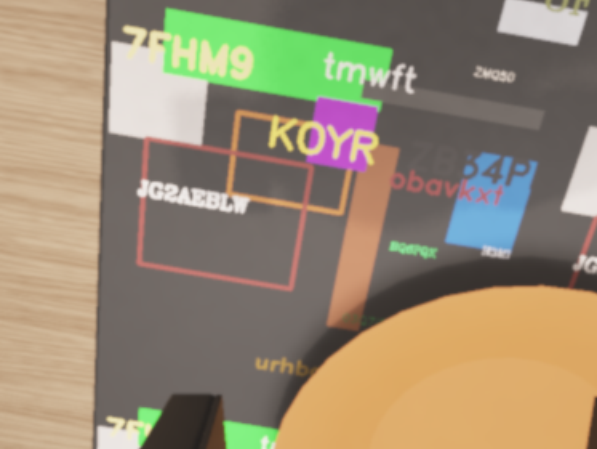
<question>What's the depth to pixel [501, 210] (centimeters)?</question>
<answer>23.1</answer>
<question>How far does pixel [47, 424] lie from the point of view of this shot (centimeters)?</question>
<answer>141.3</answer>
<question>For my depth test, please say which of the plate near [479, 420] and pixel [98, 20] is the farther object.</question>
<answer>pixel [98, 20]</answer>
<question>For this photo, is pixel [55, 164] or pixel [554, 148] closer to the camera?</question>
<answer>pixel [554, 148]</answer>
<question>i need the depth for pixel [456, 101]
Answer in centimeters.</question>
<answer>21.7</answer>
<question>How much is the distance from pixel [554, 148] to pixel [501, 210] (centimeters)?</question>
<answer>2.8</answer>
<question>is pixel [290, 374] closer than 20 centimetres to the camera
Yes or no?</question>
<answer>no</answer>
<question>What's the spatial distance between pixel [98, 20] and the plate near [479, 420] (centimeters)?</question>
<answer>99.7</answer>
